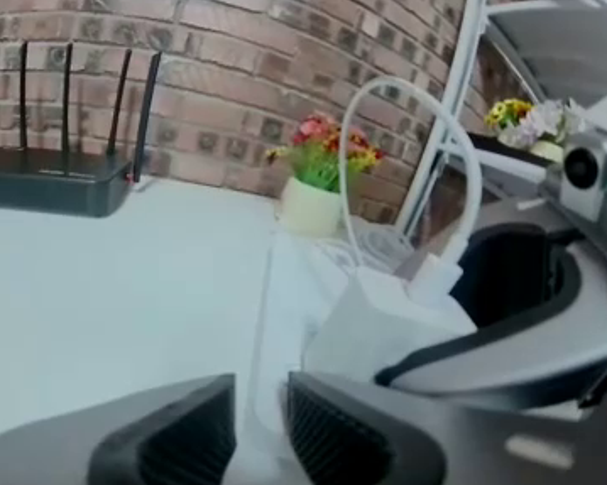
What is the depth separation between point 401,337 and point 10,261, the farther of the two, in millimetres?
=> 31
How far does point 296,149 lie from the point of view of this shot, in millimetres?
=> 393
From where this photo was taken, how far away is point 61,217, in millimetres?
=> 203
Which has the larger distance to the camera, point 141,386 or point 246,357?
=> point 246,357
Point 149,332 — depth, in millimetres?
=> 136
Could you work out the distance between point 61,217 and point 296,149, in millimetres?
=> 340
